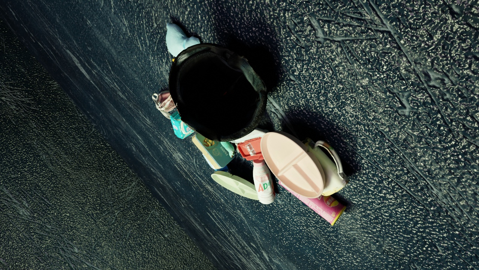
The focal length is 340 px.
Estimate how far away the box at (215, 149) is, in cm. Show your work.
Edge pixels: (195, 133), (225, 166)
Actual size across the line of sight: about 17.7 cm
Size in the image = sqrt((225 - 195)^2 + (166 - 133)^2) = 45 px
Depth = focal length * actual size / size in the image = 340 * 17.7 / 45 = 133.7 cm
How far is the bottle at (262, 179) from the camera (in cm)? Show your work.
Edge pixels: (259, 160), (267, 204)
Actual size across the line of sight: about 16.2 cm
Size in the image = sqrt((267 - 259)^2 + (204 - 160)^2) = 45 px
Depth = focal length * actual size / size in the image = 340 * 16.2 / 45 = 122.4 cm
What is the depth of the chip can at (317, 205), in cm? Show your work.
Edge pixels: (279, 180), (334, 223)
Actual size across the line of sight: about 21.8 cm
Size in the image = sqrt((334 - 279)^2 + (223 - 180)^2) = 70 px
Depth = focal length * actual size / size in the image = 340 * 21.8 / 70 = 105.9 cm
